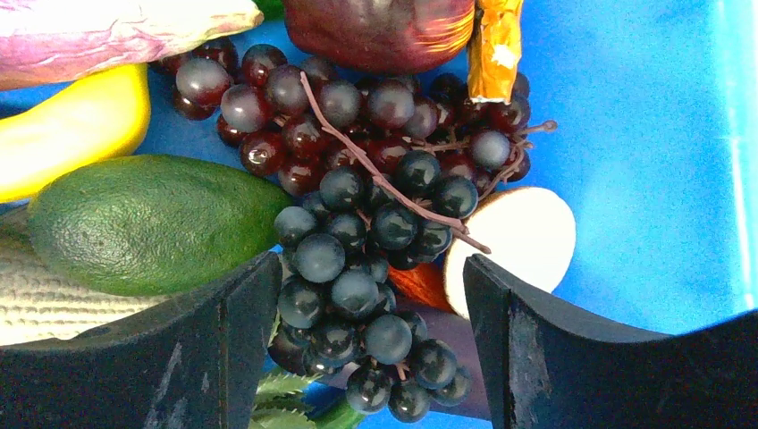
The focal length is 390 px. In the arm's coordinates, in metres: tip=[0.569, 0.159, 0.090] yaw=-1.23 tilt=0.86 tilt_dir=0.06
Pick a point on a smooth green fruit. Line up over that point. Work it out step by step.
Smooth green fruit: pixel (148, 218)
Where the gripper would land: (371, 261)
Gap right in the picture: about -0.080 m
Gap up in the picture: about 0.017 m
Picture right, in the arm's axes = (cos(yaw), sin(yaw)) = (cos(-1.23), sin(-1.23)) = (0.334, -0.942)
Picture up, in the arm's axes = (-sin(yaw), cos(yaw)) = (0.942, 0.334)
Move = gap right * picture right + gap up * picture up = -0.080 * (0.334, -0.942) + 0.017 * (0.942, 0.334) = (-0.011, 0.081) m
New position = tip + move = (0.569, 0.159) + (-0.011, 0.081) = (0.558, 0.240) m
Distance to move = sqrt((-0.011)^2 + 0.081^2) = 0.082 m
Lined up already (within 0.02 m)? 0.082 >= 0.02, so no
